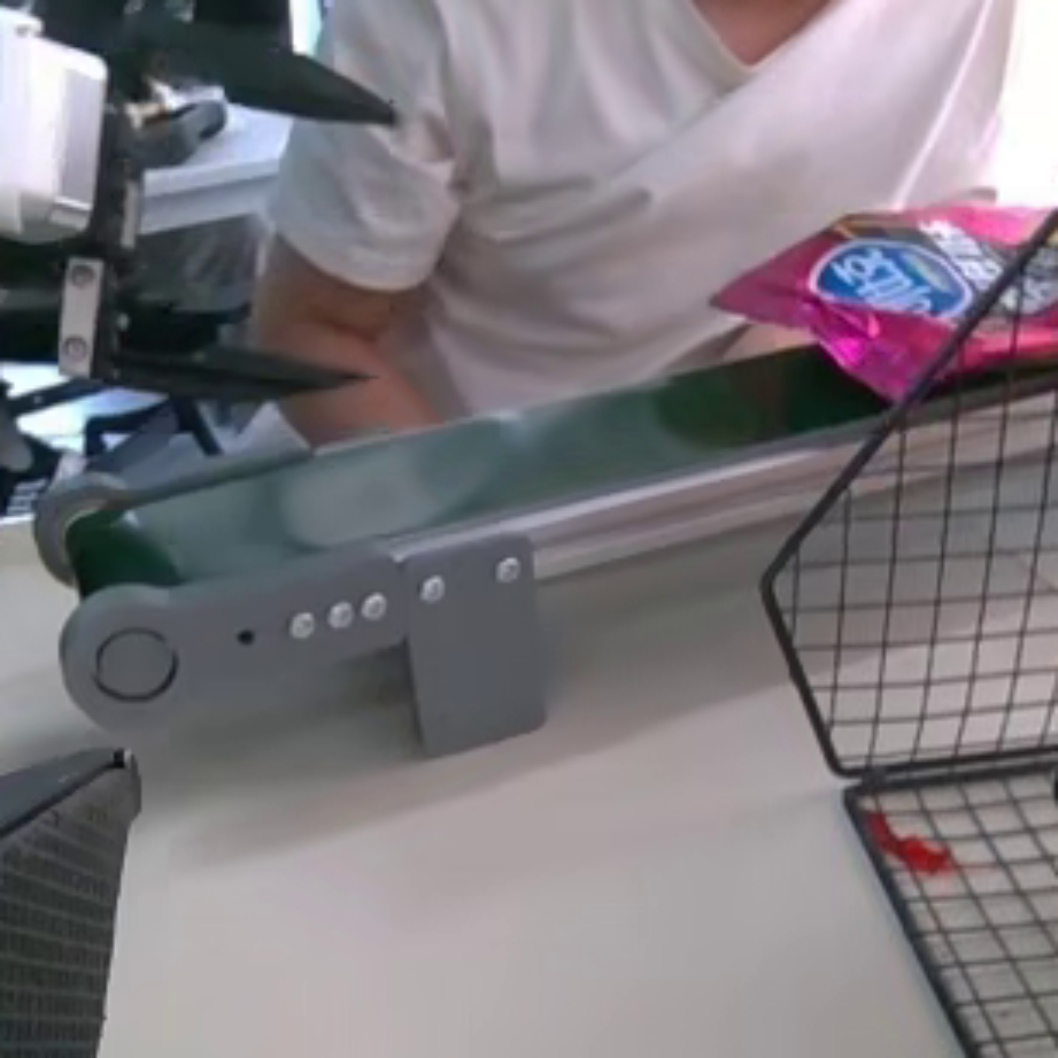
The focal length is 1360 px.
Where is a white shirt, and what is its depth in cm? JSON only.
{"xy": [690, 77], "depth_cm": 78.4}
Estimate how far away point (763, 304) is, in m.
0.49
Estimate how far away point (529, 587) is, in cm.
41.7
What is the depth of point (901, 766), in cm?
39.6
